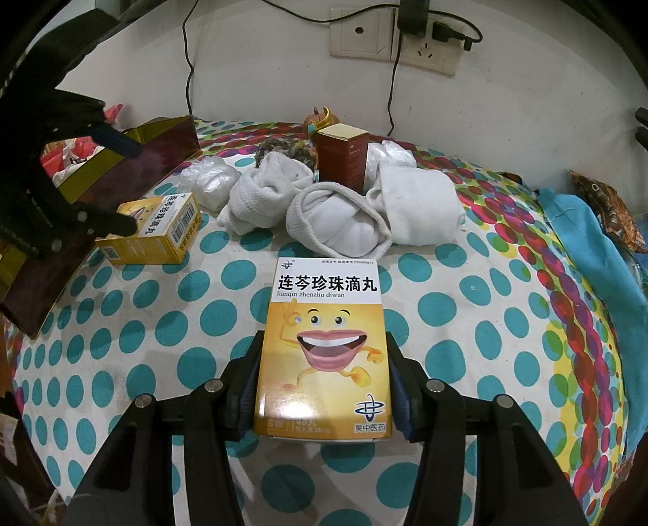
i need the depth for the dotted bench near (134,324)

~12.9 cm

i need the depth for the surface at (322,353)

~9.4 cm

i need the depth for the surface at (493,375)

~11.0 cm

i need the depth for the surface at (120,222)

~12.3 cm

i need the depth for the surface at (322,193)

~13.1 cm

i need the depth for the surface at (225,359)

~12.0 cm

